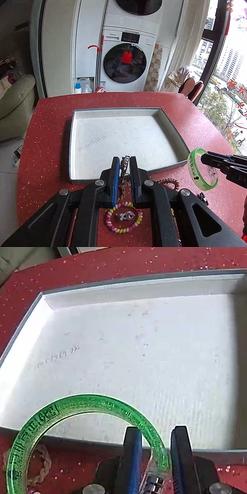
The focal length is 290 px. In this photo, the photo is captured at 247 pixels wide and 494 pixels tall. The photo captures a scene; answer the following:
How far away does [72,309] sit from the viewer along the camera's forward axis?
0.400 meters

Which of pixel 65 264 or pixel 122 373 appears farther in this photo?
pixel 65 264

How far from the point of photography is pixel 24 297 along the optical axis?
489 millimetres

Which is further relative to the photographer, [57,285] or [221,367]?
[57,285]

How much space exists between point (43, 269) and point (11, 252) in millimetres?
501

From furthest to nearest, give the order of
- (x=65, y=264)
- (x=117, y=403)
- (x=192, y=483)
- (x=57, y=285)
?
(x=65, y=264), (x=57, y=285), (x=117, y=403), (x=192, y=483)

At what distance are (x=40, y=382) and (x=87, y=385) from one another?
0.067 m

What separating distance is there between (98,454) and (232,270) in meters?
0.241

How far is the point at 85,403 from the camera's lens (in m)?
0.133

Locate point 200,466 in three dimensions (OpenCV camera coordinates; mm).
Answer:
(24, 31, 85)

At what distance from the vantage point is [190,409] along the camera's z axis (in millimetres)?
246

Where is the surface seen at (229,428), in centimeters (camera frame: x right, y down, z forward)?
(8.7, 4.9, 22.3)

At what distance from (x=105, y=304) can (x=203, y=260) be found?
0.511 ft

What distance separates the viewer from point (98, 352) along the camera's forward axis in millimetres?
328

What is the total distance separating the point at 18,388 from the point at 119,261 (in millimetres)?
262

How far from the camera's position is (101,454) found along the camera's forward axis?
24.9 centimetres

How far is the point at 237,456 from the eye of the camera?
0.612 ft

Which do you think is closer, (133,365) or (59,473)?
(59,473)

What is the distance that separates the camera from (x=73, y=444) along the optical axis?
242mm

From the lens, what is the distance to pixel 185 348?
28.9 centimetres

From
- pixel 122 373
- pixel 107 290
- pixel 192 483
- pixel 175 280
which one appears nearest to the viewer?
pixel 192 483

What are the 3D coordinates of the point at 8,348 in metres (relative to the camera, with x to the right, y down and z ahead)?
(-0.149, -0.027, 0.346)

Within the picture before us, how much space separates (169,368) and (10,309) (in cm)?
34.2
